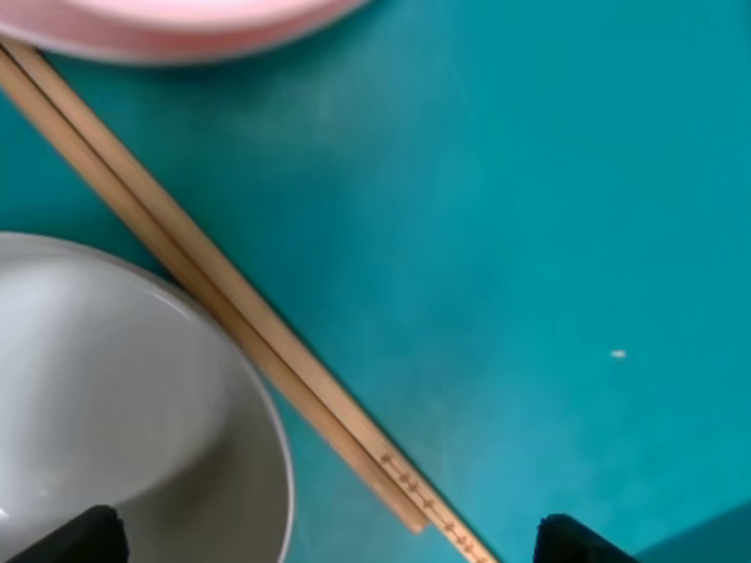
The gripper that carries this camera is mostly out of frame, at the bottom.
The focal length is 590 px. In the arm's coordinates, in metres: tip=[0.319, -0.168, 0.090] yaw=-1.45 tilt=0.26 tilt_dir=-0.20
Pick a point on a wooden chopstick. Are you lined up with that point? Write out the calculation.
Wooden chopstick: at (243, 310)
Where the gripper would land: (305, 380)
Gap right in the picture ≈ -0.019 m
Gap up in the picture ≈ 0.021 m
Picture right, in the arm's axes = (cos(yaw), sin(yaw)) = (cos(-1.45), sin(-1.45)) = (0.121, -0.993)
Picture up, in the arm's axes = (-sin(yaw), cos(yaw)) = (0.993, 0.121)
Move = gap right * picture right + gap up * picture up = -0.019 * (0.121, -0.993) + 0.021 * (0.993, 0.121) = (0.019, 0.021) m
Goal = tip + move = (0.319, -0.168) + (0.019, 0.021) = (0.338, -0.147) m
Distance to move = sqrt(0.019^2 + 0.021^2) = 0.028 m
Lined up (within 0.02 m)? 0.028 >= 0.02, so no
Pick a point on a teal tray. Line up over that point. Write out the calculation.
Teal tray: at (542, 199)
Where the gripper would land: (305, 380)
Gap right in the picture ≈ 0.070 m
Gap up in the picture ≈ 0.054 m
Picture right, in the arm's axes = (cos(yaw), sin(yaw)) = (cos(-1.45), sin(-1.45)) = (0.121, -0.993)
Picture up, in the arm's axes = (-sin(yaw), cos(yaw)) = (0.993, 0.121)
Move = gap right * picture right + gap up * picture up = 0.070 * (0.121, -0.993) + 0.054 * (0.993, 0.121) = (0.062, -0.063) m
Goal = tip + move = (0.319, -0.168) + (0.062, -0.063) = (0.381, -0.231) m
Distance to move = sqrt(0.062^2 + (-0.063)^2) = 0.088 m
Lined up already (within 0.02 m)? 0.088 >= 0.02, so no
